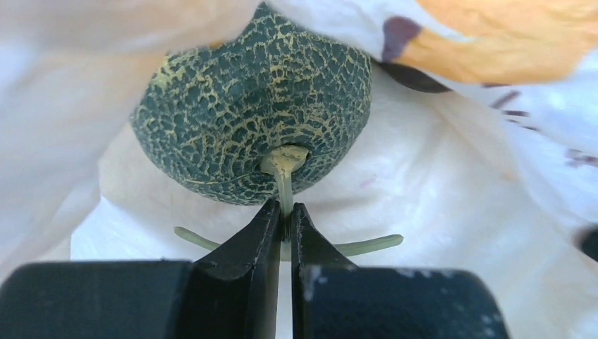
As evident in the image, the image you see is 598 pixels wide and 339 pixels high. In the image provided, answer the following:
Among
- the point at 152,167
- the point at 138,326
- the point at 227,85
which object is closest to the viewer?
the point at 138,326

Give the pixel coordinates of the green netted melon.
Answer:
(254,113)

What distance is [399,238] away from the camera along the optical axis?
0.750ft

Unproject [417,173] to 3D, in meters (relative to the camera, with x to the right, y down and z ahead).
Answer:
(0.090, 0.000, 0.229)

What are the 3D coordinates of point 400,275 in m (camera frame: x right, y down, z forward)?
(0.011, 0.011, 0.032)

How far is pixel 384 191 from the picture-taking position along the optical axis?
22.7 centimetres

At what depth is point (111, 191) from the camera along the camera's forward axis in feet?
0.708

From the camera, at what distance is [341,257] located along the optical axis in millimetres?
80

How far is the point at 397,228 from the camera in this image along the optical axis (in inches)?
9.01

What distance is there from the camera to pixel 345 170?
0.225 meters

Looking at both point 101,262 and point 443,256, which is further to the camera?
point 443,256

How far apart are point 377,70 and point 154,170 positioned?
177mm

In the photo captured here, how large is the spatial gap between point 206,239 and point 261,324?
161mm

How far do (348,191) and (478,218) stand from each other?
10.5cm

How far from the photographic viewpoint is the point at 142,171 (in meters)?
0.216

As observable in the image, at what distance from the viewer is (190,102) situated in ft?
0.314

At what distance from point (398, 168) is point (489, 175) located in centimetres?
7.4

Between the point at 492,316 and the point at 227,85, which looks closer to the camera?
the point at 492,316
